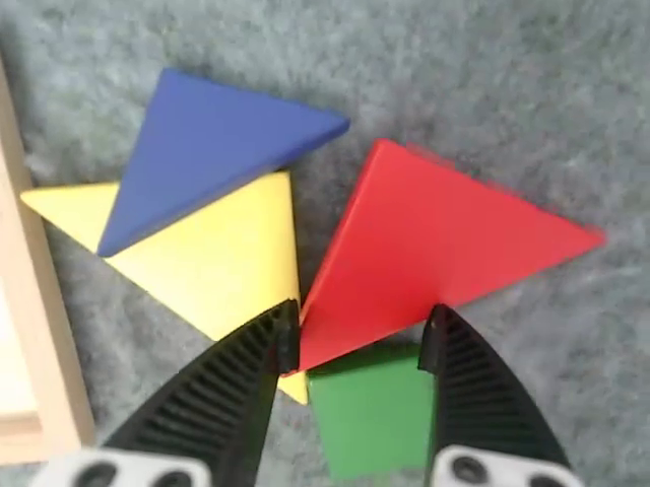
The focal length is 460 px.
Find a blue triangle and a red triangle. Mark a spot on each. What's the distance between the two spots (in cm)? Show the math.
Blue triangle: pixel (208, 147), depth ≈ 11.4 cm
Red triangle: pixel (437, 255), depth ≈ 12.0 cm
Offset in the image plane ≈ 6.4 cm
Depth offset = 12.0 − 11.4 = 0.6 cm
Total distance = √(offset in the image plane² + depth offset²) = √(6.4² + 0.6²) = 6.4 cm
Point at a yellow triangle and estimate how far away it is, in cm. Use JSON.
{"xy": [218, 259], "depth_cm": 12.5}
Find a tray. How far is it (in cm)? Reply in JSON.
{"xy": [30, 336], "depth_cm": 13.5}
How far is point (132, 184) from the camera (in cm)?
11.6
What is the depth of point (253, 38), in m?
0.12
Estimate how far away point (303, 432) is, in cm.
14.9
